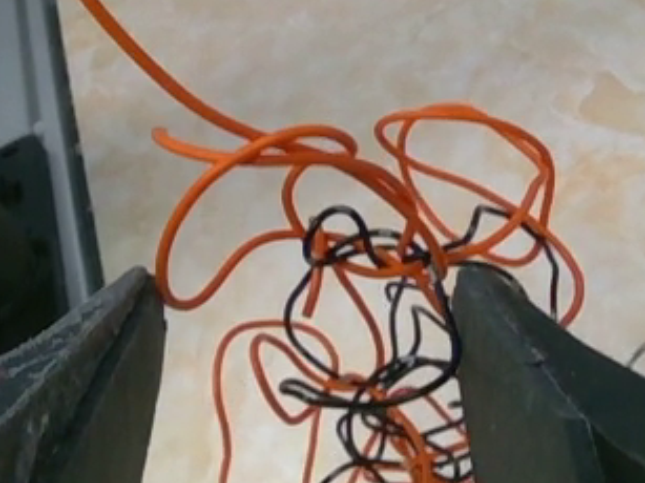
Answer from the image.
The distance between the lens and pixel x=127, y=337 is 4.7 in.
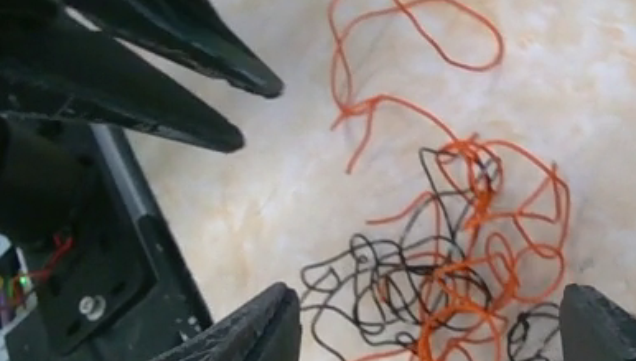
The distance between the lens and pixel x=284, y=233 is 15.3 in.
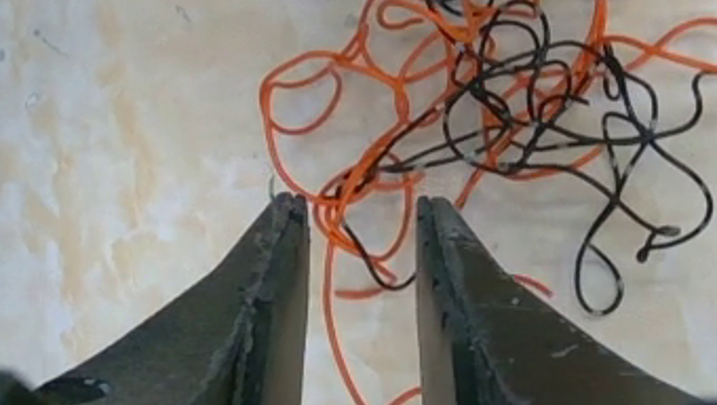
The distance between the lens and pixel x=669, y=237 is 10.2 in.
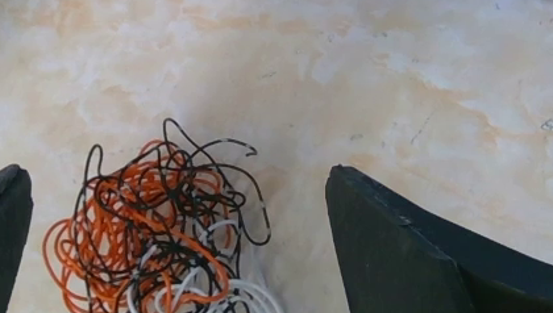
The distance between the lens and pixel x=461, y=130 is 11.2 in.
